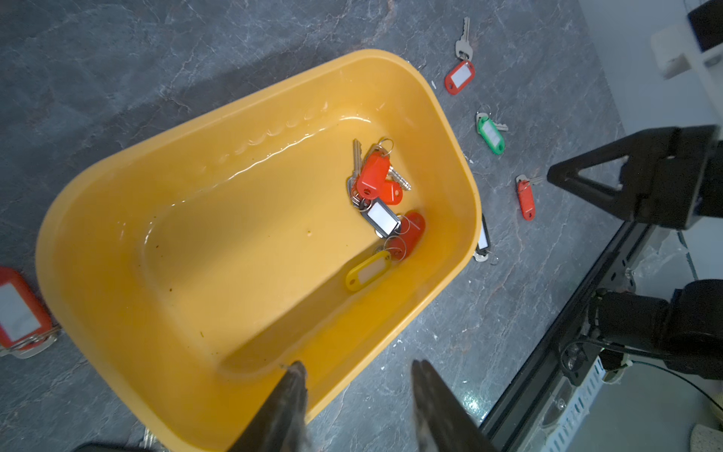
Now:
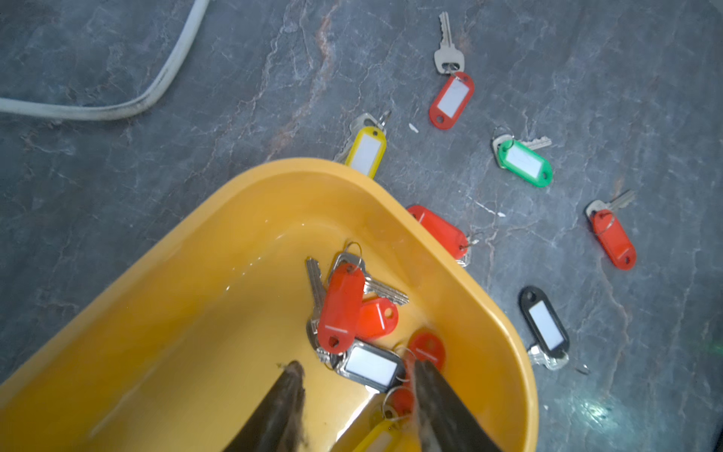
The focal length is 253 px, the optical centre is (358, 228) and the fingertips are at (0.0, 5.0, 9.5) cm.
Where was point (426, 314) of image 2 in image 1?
[419, 201]
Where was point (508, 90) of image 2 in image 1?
[492, 87]
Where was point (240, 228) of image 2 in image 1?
[325, 97]
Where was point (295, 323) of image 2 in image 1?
[339, 177]
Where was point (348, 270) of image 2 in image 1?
[380, 155]
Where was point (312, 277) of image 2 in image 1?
[355, 153]
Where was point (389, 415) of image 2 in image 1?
[386, 251]
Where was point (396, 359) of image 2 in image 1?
[398, 220]
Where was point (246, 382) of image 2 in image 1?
[303, 201]
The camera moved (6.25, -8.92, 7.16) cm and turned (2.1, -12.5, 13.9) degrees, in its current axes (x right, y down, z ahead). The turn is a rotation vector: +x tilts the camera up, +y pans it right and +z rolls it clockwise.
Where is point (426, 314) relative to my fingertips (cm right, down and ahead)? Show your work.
Match in image 1: (419, 201)
Lens distortion: small
Corrected for the turn = (419, 201) rotated by (-2.1, 12.5, -13.9) degrees = (473, 187)
Disparity in y = 187 − 314 = -127 px
Pixels from centre = 187 − 228 = -41 px
Depth = (focal length × move down − pixels from centre × move ahead) ÷ disparity = (253 × (-8.92) − (-41) × 7.16) ÷ (-127) = (-2256.76 − (-293.56)) ÷ (-127) = -1963.2 ÷ (-127) = 15.5 cm
Right of the camera ≈ 4.2 cm
Down from the camera ≈ 5.0 cm
From the fingertips = (right, down, depth) − fingertips = (4.2, 5.0, 15.5) − (0.0, 5.0, 9.5) = (4.2, 0.0, 6.0) cm
Would closing now pinch that exact spot? no
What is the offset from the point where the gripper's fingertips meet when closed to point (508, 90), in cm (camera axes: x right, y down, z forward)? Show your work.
Match in image 1: (492, 87)
Lens distortion: small
Corrected for the turn = (492, 87) rotated by (-2.1, 12.5, -13.9) degrees = (524, 43)
Disparity in y = 43 − 90 = -47 px
Pixels from centre = 43 − 228 = -185 px
Depth = (focal length × move down − pixels from centre × move ahead) ÷ disparity = (253 × (-8.92) − (-185) × 7.16) ÷ (-47) = (-2256.76 − (-1324.6)) ÷ (-47) = -932.16 ÷ (-47) = 19.8 cm
Right of the camera ≈ 11.8 cm
Down from the camera ≈ -10.1 cm
From the fingertips = (right, down, depth) − fingertips = (11.8, -10.1, 19.8) − (0.0, 5.0, 9.5) = (11.8, -15.1, 10.3) cm
Would closing now pinch that exact spot? no
